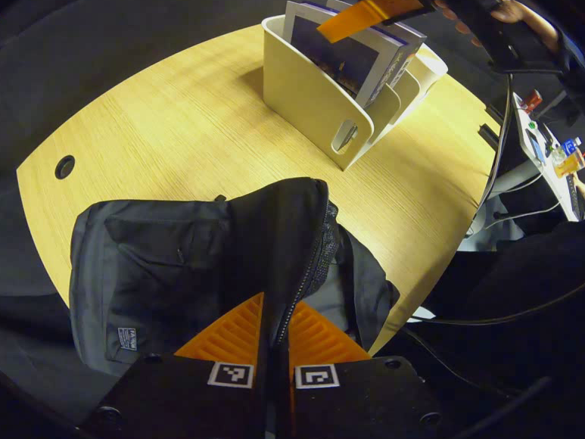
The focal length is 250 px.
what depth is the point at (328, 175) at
Roughly 38.2 cm.

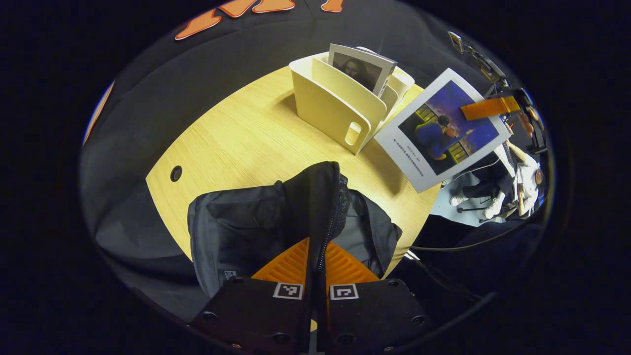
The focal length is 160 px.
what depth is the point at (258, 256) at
Roughly 25.5 cm.

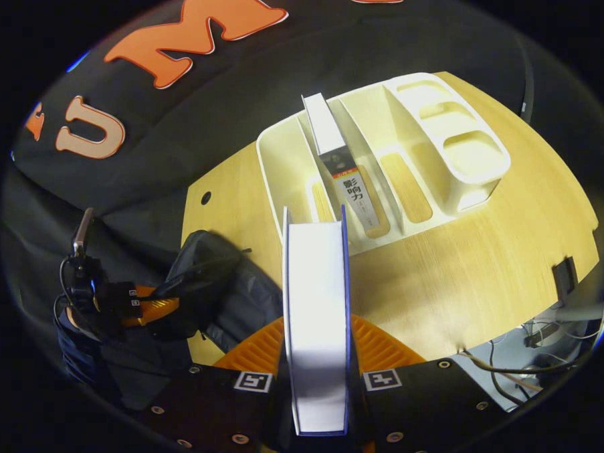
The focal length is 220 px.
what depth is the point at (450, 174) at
Roughly 20.7 cm.

